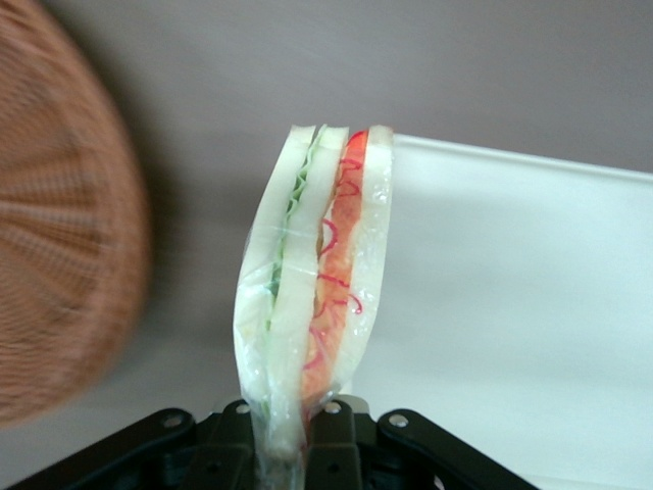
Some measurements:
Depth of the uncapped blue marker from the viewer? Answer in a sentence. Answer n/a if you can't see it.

n/a

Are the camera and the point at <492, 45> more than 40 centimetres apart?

No.

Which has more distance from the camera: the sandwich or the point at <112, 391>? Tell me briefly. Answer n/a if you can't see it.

Looks like the point at <112, 391>.

